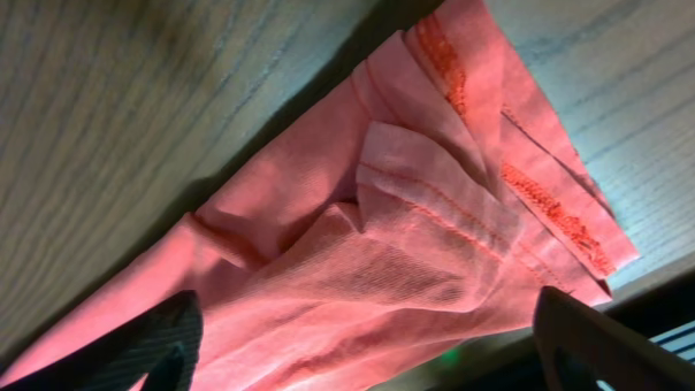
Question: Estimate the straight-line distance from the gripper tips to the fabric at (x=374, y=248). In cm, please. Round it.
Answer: Approx. 3 cm.

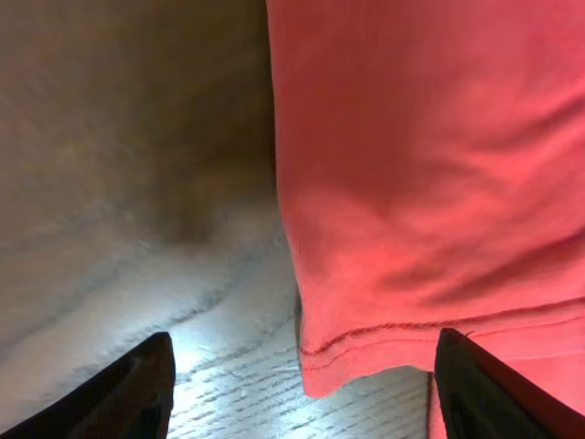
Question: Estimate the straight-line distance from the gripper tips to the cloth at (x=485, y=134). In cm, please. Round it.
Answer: Approx. 9 cm.

